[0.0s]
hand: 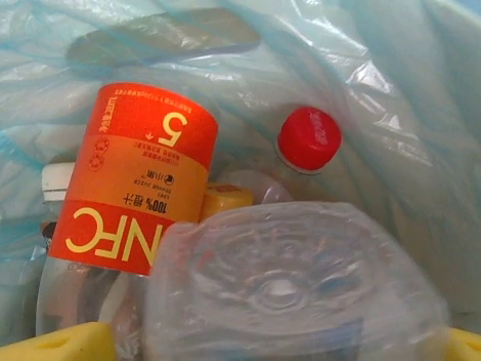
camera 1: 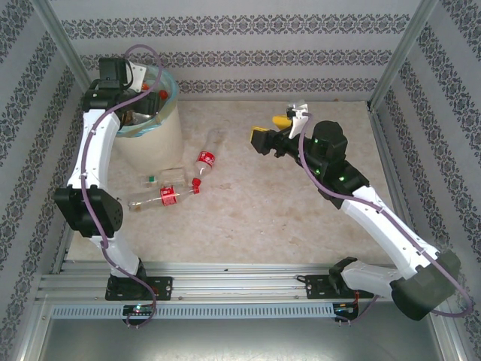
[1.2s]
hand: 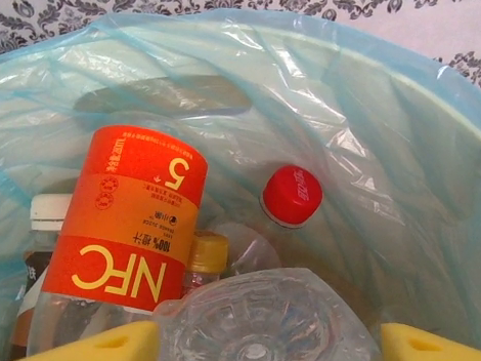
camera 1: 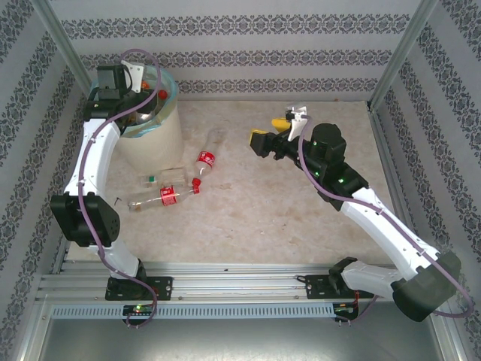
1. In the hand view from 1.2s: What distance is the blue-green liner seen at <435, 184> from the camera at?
The range from the camera to the blue-green liner seen at <435, 184> is 0.152m.
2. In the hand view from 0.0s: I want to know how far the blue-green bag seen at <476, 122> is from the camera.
The camera is separated from the blue-green bag seen at <476, 122> by 0.132m.
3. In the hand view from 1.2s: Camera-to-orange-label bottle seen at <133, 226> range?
The orange-label bottle seen at <133, 226> appears at a camera distance of 0.169m.
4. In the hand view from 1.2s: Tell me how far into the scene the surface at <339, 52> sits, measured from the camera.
Relative to the camera, the surface at <339, 52> sits at a depth of 0.155m.
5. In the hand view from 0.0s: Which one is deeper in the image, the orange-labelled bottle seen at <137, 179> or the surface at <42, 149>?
Of the pair the surface at <42, 149> and the orange-labelled bottle seen at <137, 179>, the one farther out is the surface at <42, 149>.
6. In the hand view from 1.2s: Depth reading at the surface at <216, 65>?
Seen from the camera, the surface at <216, 65> lies at a depth of 0.182m.
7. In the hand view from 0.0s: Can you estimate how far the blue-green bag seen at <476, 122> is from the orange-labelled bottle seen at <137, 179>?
The Euclidean distance from the orange-labelled bottle seen at <137, 179> to the blue-green bag seen at <476, 122> measures 0.124m.
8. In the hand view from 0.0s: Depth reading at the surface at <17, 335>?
Seen from the camera, the surface at <17, 335> lies at a depth of 0.208m.
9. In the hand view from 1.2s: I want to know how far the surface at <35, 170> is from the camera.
The surface at <35, 170> is at a depth of 0.200m.
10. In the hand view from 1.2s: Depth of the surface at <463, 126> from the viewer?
The surface at <463, 126> sits 0.127m from the camera.
